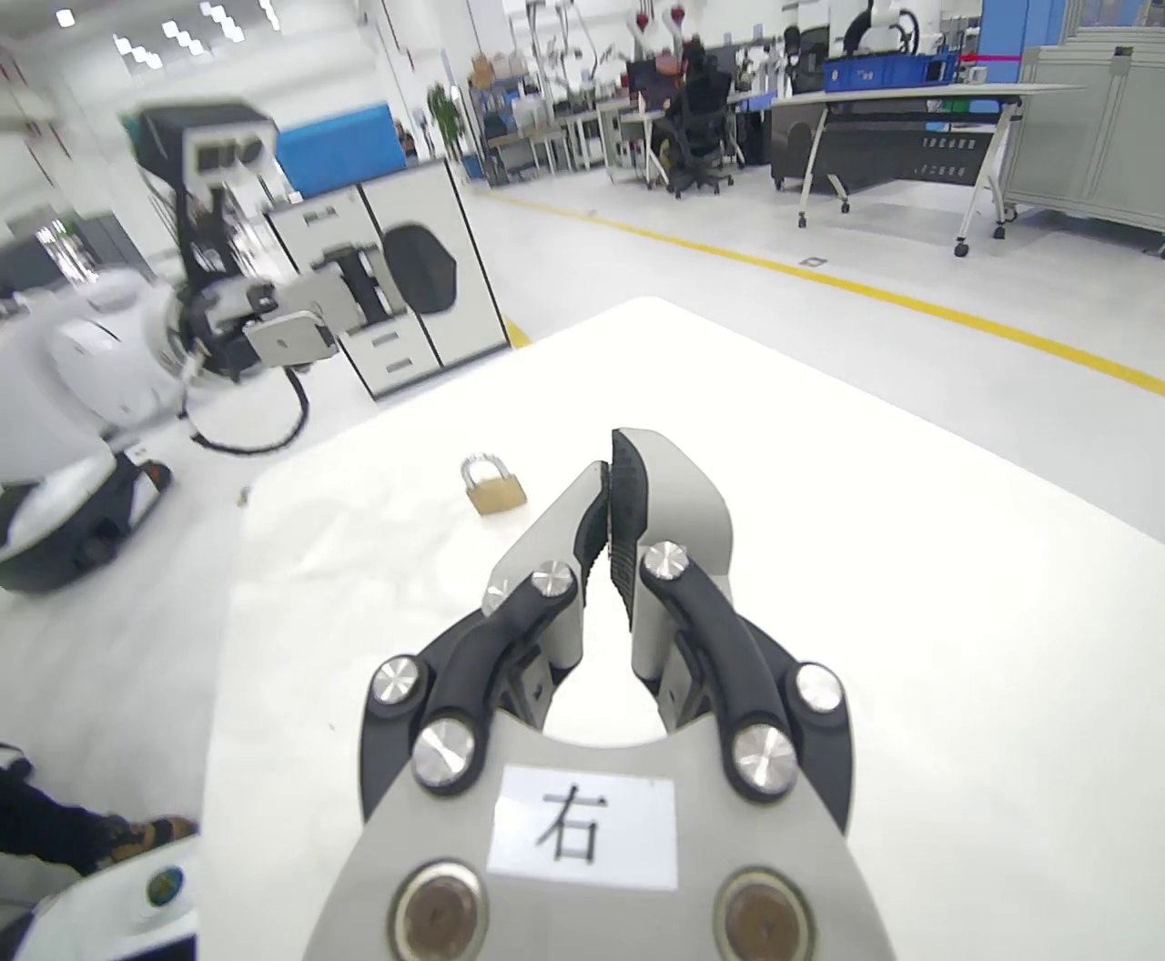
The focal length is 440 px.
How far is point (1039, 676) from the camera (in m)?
0.198
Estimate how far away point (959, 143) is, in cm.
208.1
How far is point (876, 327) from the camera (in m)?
1.800
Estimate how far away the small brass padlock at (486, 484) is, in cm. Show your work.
Real size: about 4.3 cm
Edge pixels: (467, 494), (509, 473)
Apparent size = sqrt((509 - 467)^2 + (494 - 473)^2) = 47 px
Distance from the camera = focal length * real size / apparent size = 440 * 4.3 / 47 = 40.3 cm
